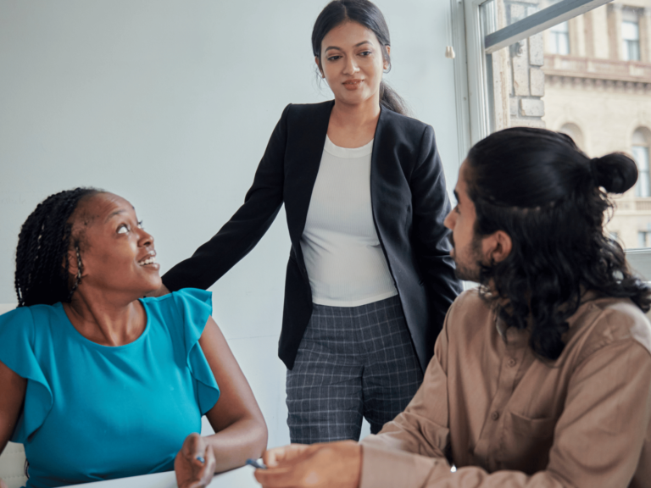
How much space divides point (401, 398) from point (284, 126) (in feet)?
2.57

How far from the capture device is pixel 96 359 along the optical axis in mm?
1137

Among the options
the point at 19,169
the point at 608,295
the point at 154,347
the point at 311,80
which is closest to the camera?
the point at 608,295

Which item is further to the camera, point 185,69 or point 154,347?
point 185,69

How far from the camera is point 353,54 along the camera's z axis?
151 centimetres

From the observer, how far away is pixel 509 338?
966 millimetres

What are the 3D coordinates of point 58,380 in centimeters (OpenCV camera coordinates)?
(-49, 25, 108)

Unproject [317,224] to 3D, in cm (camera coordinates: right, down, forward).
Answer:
(-2, -5, 154)

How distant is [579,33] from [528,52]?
0.99ft

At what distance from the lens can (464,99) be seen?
318 centimetres

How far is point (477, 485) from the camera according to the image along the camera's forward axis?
76 cm

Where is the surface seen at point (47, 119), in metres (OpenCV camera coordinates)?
(-1.12, -0.50, 2.36)

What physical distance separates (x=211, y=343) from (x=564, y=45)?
7.93 feet

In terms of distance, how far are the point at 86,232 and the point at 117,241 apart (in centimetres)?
7

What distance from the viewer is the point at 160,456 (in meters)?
1.10

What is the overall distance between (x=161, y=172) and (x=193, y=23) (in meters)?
0.70

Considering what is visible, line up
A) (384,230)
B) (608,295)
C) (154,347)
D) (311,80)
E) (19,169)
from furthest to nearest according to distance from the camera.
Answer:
(311,80), (19,169), (384,230), (154,347), (608,295)

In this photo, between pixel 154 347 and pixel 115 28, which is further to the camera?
pixel 115 28

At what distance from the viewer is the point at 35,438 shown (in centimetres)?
106

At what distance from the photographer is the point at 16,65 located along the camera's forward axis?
2316 mm

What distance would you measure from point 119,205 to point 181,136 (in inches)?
55.9

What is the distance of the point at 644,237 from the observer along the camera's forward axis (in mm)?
2406
